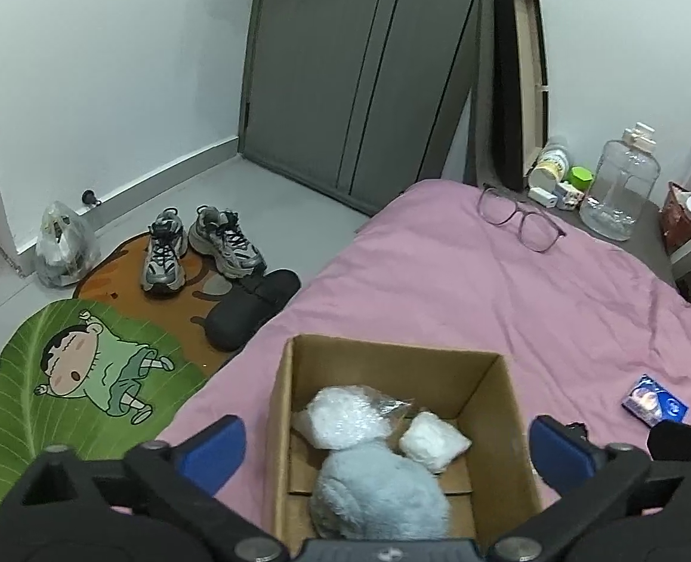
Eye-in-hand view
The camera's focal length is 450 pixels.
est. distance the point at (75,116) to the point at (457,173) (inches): 43
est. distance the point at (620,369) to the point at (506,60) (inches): 22
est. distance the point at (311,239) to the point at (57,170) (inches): 31
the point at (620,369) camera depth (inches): 17
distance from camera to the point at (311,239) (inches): 52
